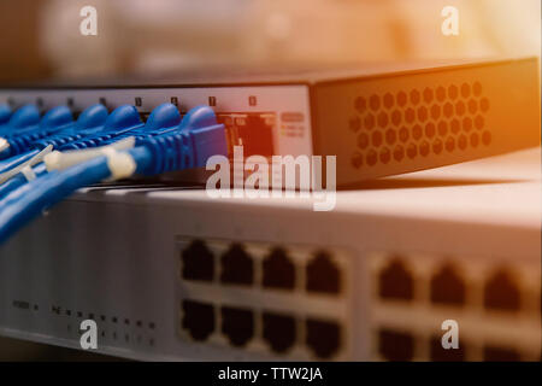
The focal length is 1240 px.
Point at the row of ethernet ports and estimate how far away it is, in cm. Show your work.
Location: (270, 268)
Edges: (181, 259), (340, 276)
Span in the image = sqrt((340 - 181)^2 + (276 - 259)^2) = 160 px
True span ≈ 5.0 cm
Depth = focal length * true span / span in the image = 1240 * 5.0 / 160 = 38.8 cm
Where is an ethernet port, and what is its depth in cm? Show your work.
Location: (396, 281)
Edges: (393, 259), (399, 298)
Span in the image = sqrt((399 - 393)^2 + (298 - 259)^2) = 39 px
True span ≈ 1.1 cm
Depth = focal length * true span / span in the image = 1240 * 1.1 / 39 = 35.0 cm
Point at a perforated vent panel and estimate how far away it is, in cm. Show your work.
Location: (418, 123)
Edges: (354, 134), (488, 110)
Span in the image = sqrt((488 - 354)^2 + (134 - 110)^2) = 136 px
True span ≈ 4.7 cm
Depth = focal length * true span / span in the image = 1240 * 4.7 / 136 = 42.9 cm
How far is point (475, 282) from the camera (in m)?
0.354
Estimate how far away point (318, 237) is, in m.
0.375
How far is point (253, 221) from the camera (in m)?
0.385
